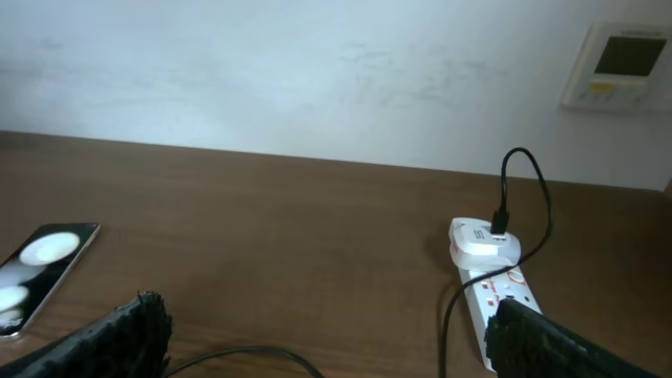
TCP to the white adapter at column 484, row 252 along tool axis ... 0.229 m
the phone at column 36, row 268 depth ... 0.369 m
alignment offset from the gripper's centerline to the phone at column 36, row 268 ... 0.326 m to the left, then 0.162 m down
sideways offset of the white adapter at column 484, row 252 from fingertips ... 0.159 m to the right
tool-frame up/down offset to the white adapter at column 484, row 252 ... 0.141 m down
